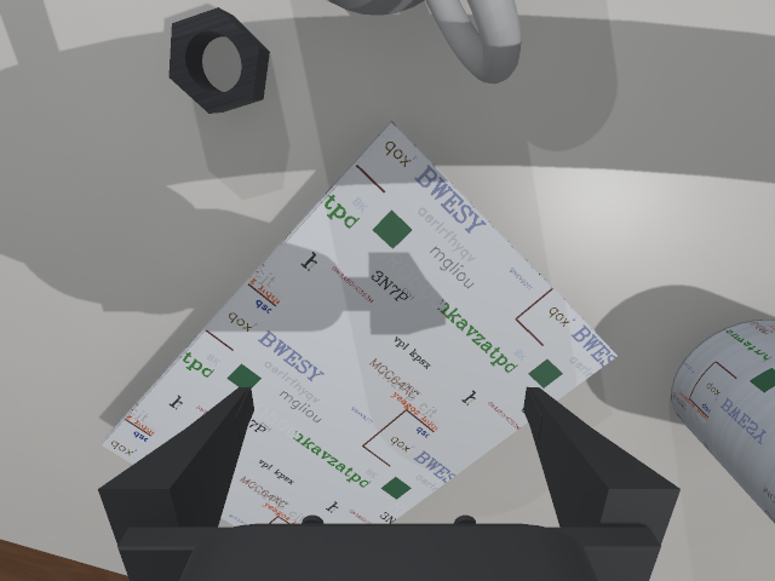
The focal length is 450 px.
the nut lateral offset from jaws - left by 7.6 cm
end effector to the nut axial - 6.1 cm
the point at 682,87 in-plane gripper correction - right by 12.3 cm and up by 10.4 cm
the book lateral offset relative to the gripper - left by 0.8 cm
